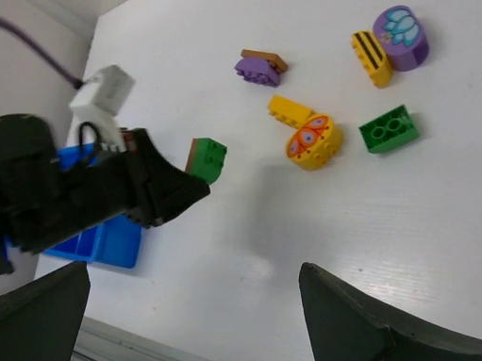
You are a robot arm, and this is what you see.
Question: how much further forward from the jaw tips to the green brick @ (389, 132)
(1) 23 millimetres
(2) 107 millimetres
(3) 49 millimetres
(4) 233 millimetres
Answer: (4)

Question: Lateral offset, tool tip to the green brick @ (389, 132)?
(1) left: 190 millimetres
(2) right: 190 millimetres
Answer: (2)

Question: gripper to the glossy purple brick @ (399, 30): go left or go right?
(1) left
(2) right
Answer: (2)

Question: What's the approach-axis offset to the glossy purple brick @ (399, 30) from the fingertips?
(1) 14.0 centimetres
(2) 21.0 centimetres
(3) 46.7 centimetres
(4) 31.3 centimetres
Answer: (4)

